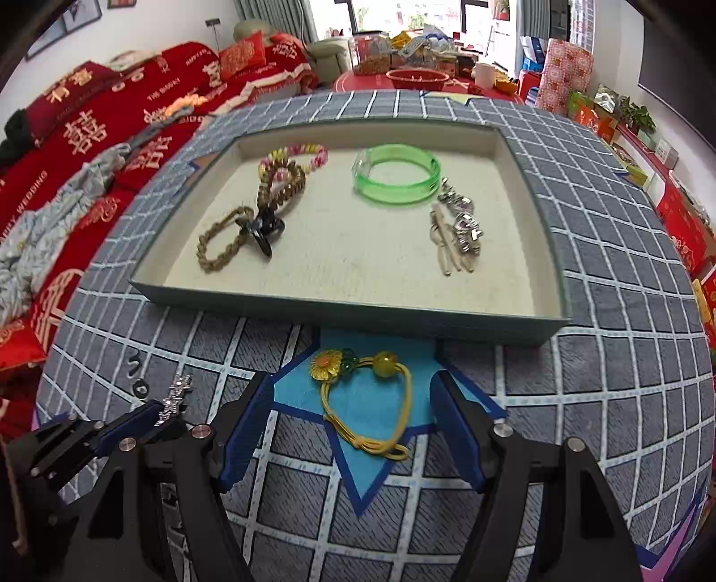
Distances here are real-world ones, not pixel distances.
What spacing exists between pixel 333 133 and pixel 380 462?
11.17 inches

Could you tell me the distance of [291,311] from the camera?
142 mm

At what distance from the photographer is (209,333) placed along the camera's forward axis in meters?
0.168

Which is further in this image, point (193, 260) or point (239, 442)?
point (193, 260)

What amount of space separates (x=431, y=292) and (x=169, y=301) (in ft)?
0.604

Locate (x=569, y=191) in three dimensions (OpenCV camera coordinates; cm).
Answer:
(22.0, -11.5, 19.3)

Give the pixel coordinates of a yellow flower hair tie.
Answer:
(363,394)

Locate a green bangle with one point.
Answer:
(396,179)

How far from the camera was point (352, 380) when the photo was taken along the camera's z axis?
14.1 centimetres

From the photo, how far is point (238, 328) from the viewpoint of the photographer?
16.7cm

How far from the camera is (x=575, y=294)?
0.141 metres

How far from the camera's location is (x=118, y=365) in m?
0.167

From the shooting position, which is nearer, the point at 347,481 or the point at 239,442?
the point at 239,442

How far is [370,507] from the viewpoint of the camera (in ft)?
0.349

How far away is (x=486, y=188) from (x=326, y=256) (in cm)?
14.9

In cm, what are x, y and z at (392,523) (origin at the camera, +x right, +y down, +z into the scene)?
(2.0, 10.4, 10.0)

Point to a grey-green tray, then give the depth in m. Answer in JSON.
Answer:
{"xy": [340, 309], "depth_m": 0.128}

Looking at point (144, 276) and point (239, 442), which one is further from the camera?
point (144, 276)

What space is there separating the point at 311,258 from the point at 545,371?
0.163 metres

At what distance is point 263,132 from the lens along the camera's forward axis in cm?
25.3
